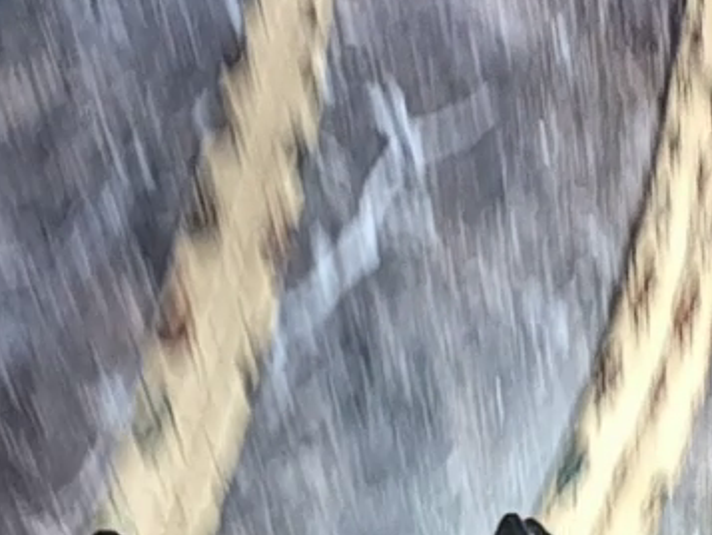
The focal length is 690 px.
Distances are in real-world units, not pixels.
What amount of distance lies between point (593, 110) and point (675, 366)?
11.7cm

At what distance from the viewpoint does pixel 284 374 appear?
23.1cm

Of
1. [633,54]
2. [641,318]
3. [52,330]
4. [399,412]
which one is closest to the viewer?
[52,330]

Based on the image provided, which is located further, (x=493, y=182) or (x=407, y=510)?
(x=493, y=182)

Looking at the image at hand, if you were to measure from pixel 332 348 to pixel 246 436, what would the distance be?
4.2cm

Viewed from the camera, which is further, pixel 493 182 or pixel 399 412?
pixel 493 182

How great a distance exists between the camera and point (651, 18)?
12.37 inches

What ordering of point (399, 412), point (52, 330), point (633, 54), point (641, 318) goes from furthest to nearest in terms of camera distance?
point (633, 54) → point (641, 318) → point (399, 412) → point (52, 330)

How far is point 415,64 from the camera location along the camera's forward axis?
0.893 feet

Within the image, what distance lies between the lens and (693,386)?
26.9 centimetres

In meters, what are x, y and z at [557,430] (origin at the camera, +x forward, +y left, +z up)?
(0.250, -0.077, -0.063)

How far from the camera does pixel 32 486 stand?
20.1 cm

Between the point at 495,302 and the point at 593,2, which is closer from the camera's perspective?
the point at 495,302

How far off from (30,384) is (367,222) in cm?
13.2

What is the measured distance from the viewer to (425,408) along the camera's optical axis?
24.0cm

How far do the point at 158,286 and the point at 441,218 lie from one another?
0.352ft

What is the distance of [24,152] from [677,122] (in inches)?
11.21

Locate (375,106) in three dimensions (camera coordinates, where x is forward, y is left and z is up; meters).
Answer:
(0.263, -0.008, 0.063)

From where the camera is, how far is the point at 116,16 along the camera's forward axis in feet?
0.808

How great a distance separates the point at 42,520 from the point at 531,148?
23.3cm

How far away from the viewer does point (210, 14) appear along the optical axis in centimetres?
25.6

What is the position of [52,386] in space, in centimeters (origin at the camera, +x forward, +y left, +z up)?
(21.1, 10.0, -4.1)

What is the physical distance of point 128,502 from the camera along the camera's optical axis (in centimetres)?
20.8
